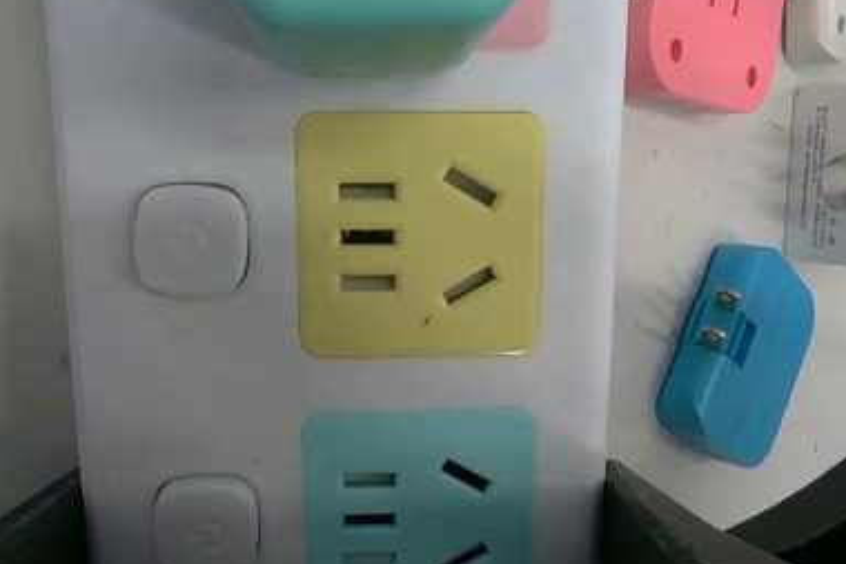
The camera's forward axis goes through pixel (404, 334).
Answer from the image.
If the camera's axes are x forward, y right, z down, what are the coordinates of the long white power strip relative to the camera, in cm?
(13.0, -0.9, 3.1)
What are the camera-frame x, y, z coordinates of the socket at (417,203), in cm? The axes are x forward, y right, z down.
(12.2, 0.2, -1.8)
